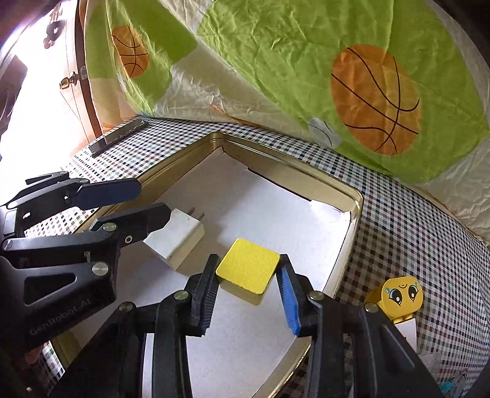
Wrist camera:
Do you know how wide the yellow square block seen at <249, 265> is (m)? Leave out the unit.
0.029
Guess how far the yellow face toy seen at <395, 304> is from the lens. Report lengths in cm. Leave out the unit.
10.9
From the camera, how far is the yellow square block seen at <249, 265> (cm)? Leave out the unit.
10.2
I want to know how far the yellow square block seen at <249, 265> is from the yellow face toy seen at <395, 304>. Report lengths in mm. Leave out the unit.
136
